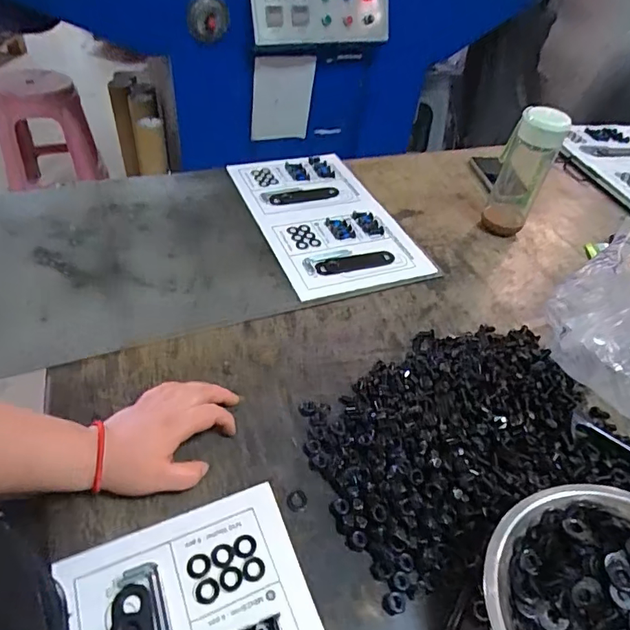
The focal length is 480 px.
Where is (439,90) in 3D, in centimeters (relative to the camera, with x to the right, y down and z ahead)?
(58.8, -106.2, 225.1)

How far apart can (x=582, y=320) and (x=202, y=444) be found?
43.4cm

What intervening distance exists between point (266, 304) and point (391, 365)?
18.9 centimetres

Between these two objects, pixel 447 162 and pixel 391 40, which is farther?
pixel 391 40

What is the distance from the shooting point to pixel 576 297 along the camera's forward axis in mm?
527

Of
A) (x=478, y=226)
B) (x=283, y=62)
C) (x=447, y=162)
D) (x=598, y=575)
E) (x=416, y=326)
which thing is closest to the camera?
(x=598, y=575)

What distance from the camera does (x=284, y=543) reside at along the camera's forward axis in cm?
43.3

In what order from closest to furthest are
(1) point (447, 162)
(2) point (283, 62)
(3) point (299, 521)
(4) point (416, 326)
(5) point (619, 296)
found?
(3) point (299, 521) < (5) point (619, 296) < (4) point (416, 326) < (1) point (447, 162) < (2) point (283, 62)

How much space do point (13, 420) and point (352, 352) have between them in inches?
14.52

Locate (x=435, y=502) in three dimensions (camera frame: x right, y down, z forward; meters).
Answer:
(0.111, 0.172, 0.445)

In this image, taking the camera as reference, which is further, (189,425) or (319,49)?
(319,49)

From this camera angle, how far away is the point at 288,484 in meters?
0.474

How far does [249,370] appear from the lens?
0.570m

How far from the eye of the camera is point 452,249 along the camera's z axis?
77.9cm

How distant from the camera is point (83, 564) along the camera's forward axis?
0.402 m

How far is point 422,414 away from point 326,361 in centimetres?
14.3

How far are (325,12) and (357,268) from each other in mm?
1074

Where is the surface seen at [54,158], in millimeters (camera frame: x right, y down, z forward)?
(-1056, -634, 1922)

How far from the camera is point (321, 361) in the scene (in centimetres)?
59.1

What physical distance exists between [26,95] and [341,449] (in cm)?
193.8

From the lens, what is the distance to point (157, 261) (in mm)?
701

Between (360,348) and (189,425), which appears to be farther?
(360,348)

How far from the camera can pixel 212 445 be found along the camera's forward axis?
499 millimetres
